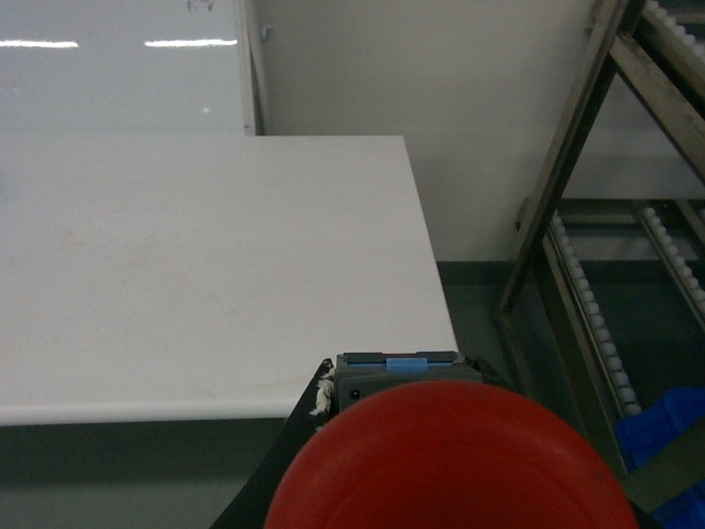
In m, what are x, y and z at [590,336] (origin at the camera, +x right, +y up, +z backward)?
(0.539, -0.142, -1.047)

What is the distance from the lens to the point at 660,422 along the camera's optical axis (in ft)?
2.511

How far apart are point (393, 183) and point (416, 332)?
0.271m

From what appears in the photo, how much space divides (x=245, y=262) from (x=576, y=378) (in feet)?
2.714

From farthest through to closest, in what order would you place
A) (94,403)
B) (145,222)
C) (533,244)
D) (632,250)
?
(632,250) → (533,244) → (145,222) → (94,403)

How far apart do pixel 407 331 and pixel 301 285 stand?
0.428 ft

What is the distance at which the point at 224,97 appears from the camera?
72.6 cm

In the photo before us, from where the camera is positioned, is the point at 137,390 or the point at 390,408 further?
the point at 137,390

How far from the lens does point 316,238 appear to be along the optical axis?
1.846 feet

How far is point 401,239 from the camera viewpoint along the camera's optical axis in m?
0.568

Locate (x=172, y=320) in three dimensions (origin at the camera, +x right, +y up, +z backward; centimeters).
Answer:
(-19.9, -4.6, -46.4)

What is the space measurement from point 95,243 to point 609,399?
3.356 feet

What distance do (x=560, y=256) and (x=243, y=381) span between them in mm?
1005

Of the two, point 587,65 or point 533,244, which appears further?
point 533,244

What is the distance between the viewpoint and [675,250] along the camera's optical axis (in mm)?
1174

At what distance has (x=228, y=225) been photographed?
1.883 ft

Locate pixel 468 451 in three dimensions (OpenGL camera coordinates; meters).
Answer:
(0.014, -0.024, -0.060)

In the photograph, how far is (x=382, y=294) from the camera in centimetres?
50.0

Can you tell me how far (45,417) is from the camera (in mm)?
390

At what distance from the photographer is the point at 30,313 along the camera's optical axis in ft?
1.521

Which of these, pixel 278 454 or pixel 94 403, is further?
pixel 94 403

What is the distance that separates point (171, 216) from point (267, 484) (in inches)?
22.76

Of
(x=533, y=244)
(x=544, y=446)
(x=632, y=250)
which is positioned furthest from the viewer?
(x=632, y=250)
